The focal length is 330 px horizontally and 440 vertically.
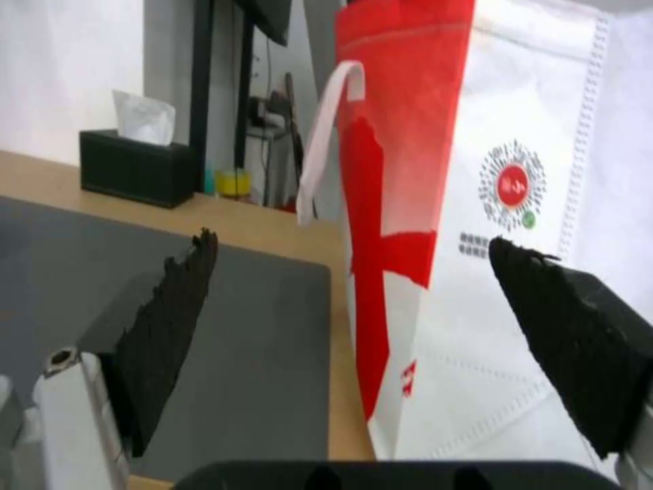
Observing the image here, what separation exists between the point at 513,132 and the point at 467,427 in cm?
16.2

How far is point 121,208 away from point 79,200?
3.37 inches

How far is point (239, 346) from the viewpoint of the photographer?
1.292 ft

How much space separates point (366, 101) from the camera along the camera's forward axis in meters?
0.265

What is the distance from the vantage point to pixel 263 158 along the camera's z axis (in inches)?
74.76

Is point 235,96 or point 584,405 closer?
point 584,405

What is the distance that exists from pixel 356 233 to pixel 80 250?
42.0 centimetres

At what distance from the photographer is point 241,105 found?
1.391 metres

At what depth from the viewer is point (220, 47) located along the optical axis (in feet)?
3.544

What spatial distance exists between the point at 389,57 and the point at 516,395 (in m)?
0.207

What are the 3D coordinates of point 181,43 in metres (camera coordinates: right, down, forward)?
(-0.414, -0.432, 0.944)

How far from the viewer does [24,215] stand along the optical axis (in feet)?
1.677

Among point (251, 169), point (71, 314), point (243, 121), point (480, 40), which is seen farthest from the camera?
point (251, 169)

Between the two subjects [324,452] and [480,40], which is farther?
[324,452]

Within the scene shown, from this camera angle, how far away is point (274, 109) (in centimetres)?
243.9

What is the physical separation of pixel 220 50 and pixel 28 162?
0.582 metres

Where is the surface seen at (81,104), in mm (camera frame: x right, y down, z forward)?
(-619, -263, 828)

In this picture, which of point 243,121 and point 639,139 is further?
point 243,121

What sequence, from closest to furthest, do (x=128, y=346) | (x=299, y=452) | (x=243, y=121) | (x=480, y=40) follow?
(x=128, y=346), (x=480, y=40), (x=299, y=452), (x=243, y=121)

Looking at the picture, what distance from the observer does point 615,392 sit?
0.076m

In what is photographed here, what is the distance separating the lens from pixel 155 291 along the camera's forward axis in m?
0.088

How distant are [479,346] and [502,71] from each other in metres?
0.141

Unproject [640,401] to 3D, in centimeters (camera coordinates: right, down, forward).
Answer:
(7.0, 2.6, 7.2)
